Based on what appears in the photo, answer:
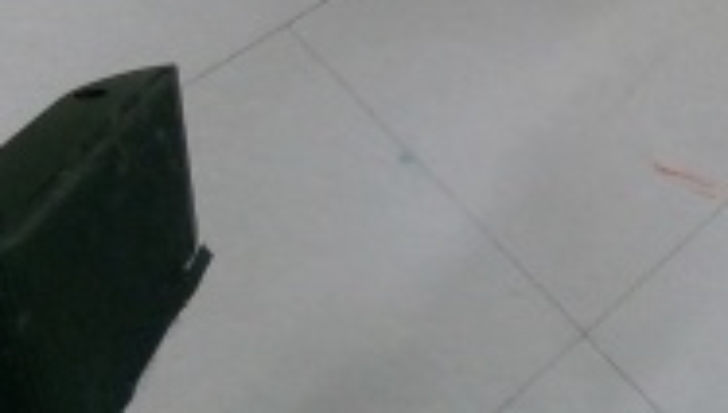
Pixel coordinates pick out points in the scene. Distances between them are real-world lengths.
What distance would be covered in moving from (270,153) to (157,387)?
5.1 centimetres

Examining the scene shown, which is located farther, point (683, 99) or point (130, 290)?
point (683, 99)

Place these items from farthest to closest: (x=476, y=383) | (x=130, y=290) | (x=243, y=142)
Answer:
(x=243, y=142), (x=476, y=383), (x=130, y=290)

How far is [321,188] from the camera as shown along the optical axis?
17.0 centimetres

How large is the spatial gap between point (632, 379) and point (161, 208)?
0.095 meters

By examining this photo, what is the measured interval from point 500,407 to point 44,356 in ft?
0.301

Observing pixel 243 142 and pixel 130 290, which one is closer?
pixel 130 290

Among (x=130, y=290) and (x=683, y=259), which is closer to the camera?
(x=130, y=290)

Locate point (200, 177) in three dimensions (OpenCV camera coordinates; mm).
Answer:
(-32, -6, 172)

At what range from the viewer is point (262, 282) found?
161 millimetres

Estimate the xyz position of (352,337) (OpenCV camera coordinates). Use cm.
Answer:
(-0.2, 2.4, 15.6)

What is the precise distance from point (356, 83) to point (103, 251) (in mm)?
104

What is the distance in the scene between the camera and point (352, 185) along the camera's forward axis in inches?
6.72

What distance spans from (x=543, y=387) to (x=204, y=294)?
0.211 feet

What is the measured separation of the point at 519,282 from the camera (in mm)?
161

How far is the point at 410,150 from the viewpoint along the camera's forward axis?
0.174 m

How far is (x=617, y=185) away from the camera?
17.0 centimetres

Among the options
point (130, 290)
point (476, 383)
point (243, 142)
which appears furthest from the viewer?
point (243, 142)

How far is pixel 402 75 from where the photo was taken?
0.183 meters

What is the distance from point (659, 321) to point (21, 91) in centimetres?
13.6

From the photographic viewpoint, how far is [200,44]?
187 millimetres

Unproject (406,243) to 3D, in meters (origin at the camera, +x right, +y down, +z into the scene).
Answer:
(0.009, 0.007, 0.165)

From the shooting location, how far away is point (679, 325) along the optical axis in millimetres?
156
